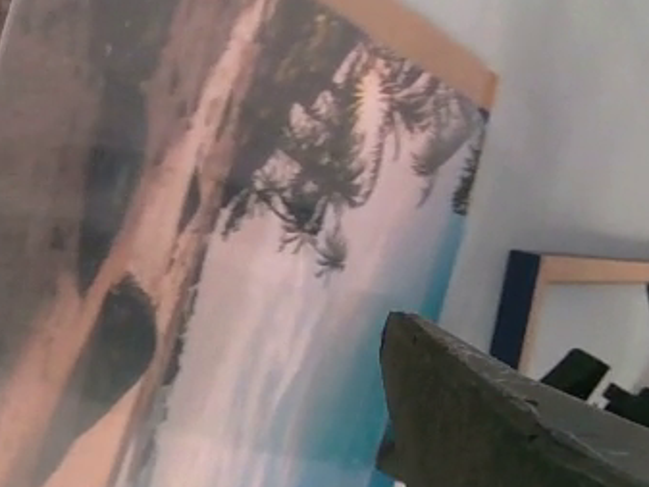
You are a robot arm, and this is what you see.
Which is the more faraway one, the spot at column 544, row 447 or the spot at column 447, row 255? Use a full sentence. Of the spot at column 544, row 447 and the spot at column 447, row 255, the one sitting further away is the spot at column 447, row 255.
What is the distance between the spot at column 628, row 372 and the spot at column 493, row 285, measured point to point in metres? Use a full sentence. A string stretched from the spot at column 628, row 372 to the spot at column 493, row 285 would measure 0.358 m.
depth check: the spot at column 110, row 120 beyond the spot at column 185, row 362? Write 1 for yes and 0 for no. 0
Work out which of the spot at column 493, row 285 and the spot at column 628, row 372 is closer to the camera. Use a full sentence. When the spot at column 493, row 285 and the spot at column 628, row 372 are compared by distance to the camera, the closer is the spot at column 493, row 285.
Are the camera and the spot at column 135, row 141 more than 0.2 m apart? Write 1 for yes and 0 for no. 1
